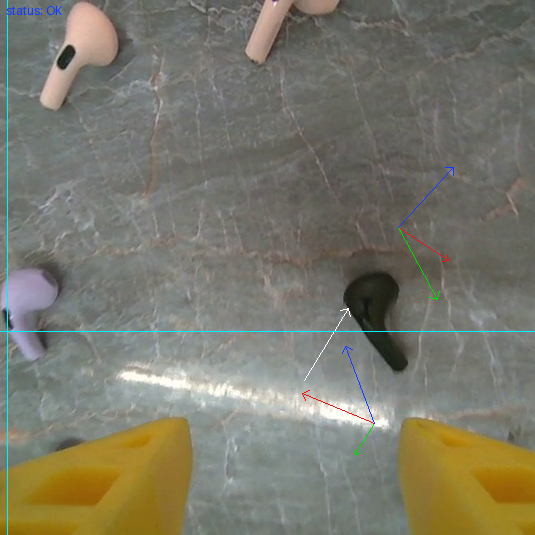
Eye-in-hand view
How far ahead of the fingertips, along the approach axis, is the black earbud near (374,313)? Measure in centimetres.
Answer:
The forward offset of the black earbud near (374,313) from the gripper's fingertips along the approach axis is 4 centimetres.
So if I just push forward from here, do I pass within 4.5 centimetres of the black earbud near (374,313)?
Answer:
Yes.
